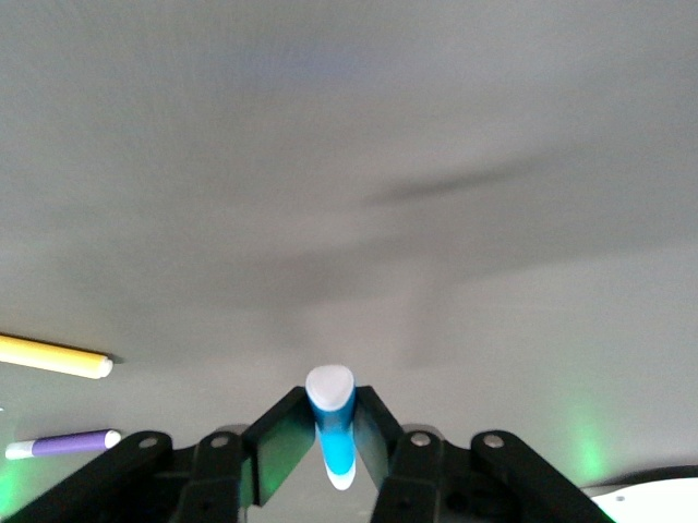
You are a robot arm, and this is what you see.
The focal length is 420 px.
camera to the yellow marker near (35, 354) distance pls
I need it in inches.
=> 10.6 inches
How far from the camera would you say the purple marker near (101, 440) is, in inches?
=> 14.8 inches
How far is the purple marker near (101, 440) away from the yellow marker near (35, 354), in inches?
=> 5.9 inches
